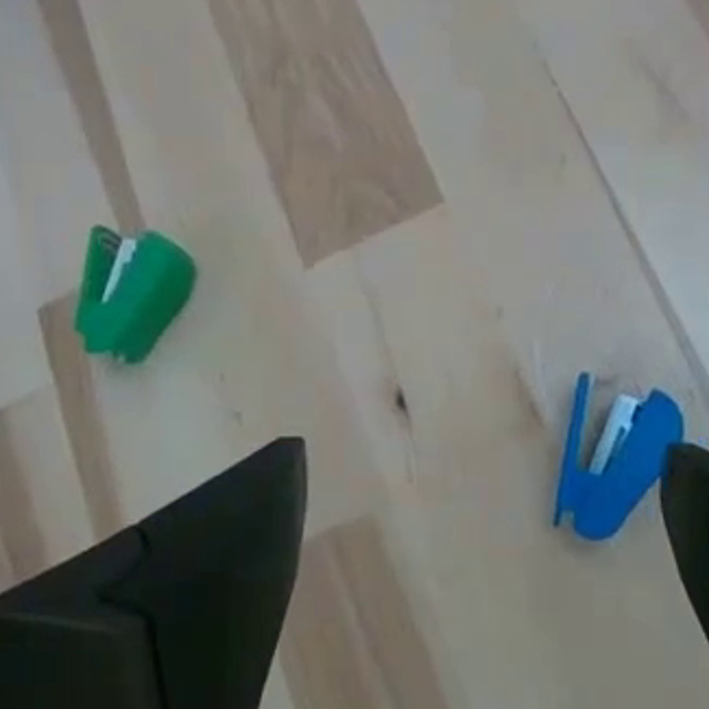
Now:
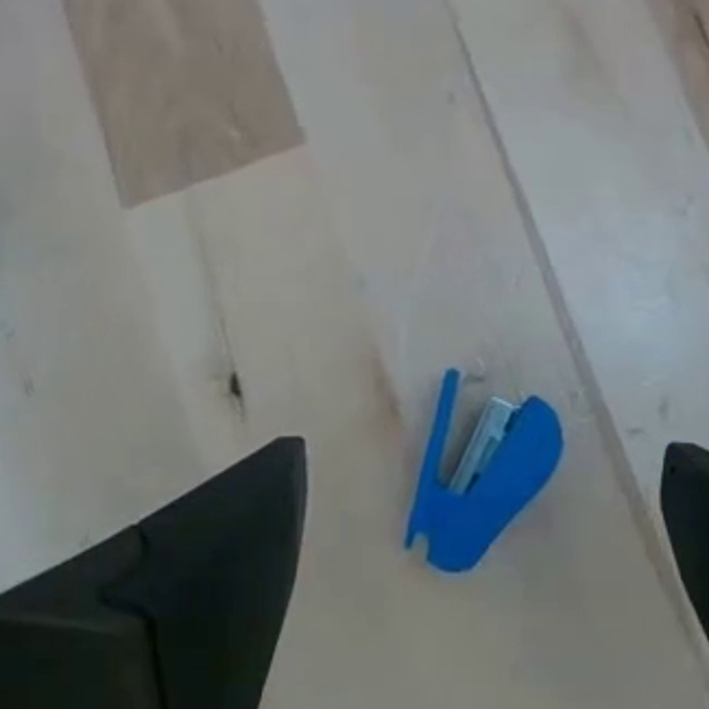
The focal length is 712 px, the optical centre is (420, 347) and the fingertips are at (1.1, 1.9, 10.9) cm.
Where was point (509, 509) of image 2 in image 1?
[641, 486]
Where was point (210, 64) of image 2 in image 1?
[364, 149]
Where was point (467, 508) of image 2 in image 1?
[605, 487]
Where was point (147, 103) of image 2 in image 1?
[317, 184]
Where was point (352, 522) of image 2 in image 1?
[502, 505]
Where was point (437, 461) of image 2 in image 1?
[576, 449]
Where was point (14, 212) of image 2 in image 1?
[220, 277]
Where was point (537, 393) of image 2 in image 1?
[659, 387]
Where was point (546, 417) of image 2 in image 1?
[668, 408]
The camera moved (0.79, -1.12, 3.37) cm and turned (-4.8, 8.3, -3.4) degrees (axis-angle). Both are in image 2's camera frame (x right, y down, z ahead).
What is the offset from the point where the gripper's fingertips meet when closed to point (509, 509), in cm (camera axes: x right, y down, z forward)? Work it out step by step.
In image 1: (641, 486)
Lens distortion: small
Corrected for the turn = (641, 486) rotated by (4.8, -8.3, 3.4) degrees = (524, 431)
Shift in y = 431 − 509 = -78 px
Pixels from centre = 431 − 347 = 84 px
Depth = (focal length × move down − pixels from centre × move ahead) / shift = (712 × (-1.12) − 84 × 3.37) / (-78) = (-797.44 − 283.08) / (-78) = -1080.52 / (-78) = 13.9 cm
Right of the camera = (x − centre x) × depth / focal length = (509 − 420) × 13.9 / 712 = 1.7 cm
Down from the camera = (y − centre y) × depth / focal length = (509 − 347) × 13.9 / 712 = 3.2 cm
From the fingertips = (right, down, depth) − fingertips = (1.7, 3.2, 13.9) − (1.1, 1.9, 10.9) = (0.6, 1.3, 3.0) cm
Is that point where the fingertips would close? no
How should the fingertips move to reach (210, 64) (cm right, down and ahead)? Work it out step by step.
In image 1: (364, 149)
Lens distortion: small
Corrected for the turn = (364, 149) rotated by (4.8, -8.3, 3.4) degrees = (270, 72)
Shift in x = 270 − 210 = 60 px
Pixels from centre = 270 − 420 = -150 px
Depth = (focal length × move right − pixels from centre × move ahead) / shift = (712 × 0.79 − (-150) × 3.37) / 60 = (562.48 − (-505.5)) / 60 = 1067.98 / 60 = 17.8 cm
Right of the camera = (x − centre x) × depth / focal length = (210 − 420) × 17.8 / 712 = -5.2 cm
Down from the camera = (y − centre y) × depth / focal length = (64 − 347) × 17.8 / 712 = -7.1 cm
From the fingertips = (right, down, depth) − fingertips = (-5.2, -7.1, 17.8) − (1.1, 1.9, 10.9) = (-6.3, -9.0, 6.9) cm
Is that point where the fingertips would close? no
